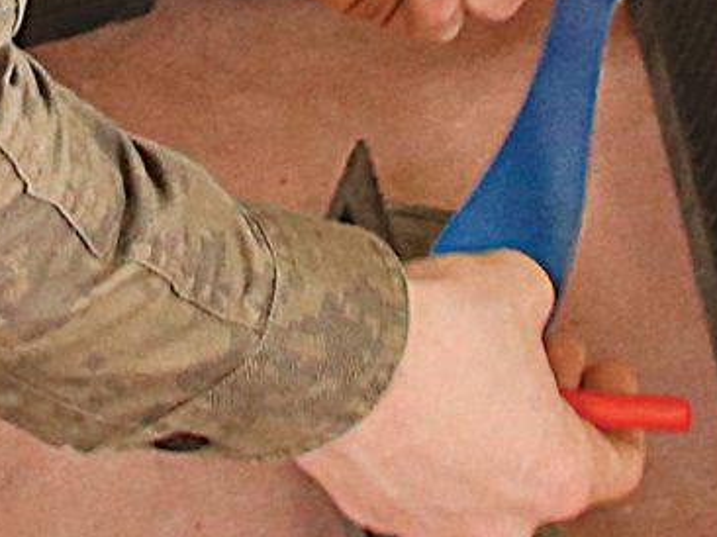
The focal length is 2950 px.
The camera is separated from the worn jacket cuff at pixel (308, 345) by 103 cm.
